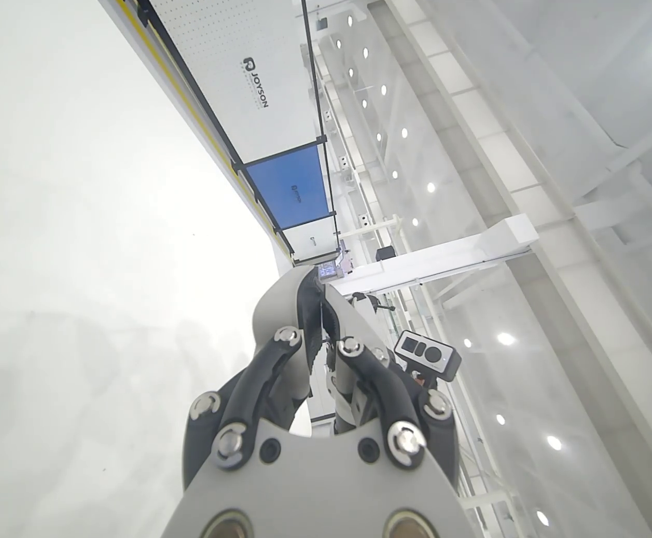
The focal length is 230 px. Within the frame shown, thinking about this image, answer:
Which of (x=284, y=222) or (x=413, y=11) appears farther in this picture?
(x=413, y=11)

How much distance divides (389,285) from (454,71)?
307.6 centimetres

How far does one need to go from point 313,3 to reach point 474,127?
2819mm

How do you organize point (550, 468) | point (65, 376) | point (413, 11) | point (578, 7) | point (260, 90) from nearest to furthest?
point (65, 376), point (260, 90), point (578, 7), point (550, 468), point (413, 11)

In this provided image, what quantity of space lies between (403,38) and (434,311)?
4.699 m

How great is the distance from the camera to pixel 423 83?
12.238 feet

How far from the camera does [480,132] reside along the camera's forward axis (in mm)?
2980

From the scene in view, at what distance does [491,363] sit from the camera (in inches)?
140.51

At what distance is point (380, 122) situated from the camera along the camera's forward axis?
4.720 meters

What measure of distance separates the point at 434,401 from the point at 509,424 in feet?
15.921

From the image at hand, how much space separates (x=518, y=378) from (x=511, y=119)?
3.265 meters

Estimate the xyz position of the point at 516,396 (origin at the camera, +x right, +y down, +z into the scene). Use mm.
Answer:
(2596, 1747, 3284)

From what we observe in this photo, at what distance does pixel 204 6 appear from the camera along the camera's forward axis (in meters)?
1.144

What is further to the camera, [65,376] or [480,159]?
[480,159]

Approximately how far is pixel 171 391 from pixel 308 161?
2038 millimetres

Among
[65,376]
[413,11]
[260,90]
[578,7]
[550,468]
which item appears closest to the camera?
[65,376]

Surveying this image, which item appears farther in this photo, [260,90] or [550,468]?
[550,468]

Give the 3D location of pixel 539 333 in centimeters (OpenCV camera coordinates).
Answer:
(247.5, 75.7, 281.0)

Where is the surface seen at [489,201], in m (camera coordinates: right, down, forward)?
(2.089, -0.872, 3.095)

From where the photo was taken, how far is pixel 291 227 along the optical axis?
109.42 inches

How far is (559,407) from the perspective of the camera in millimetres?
2741

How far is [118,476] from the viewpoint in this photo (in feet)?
0.467

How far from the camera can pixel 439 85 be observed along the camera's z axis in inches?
130.16
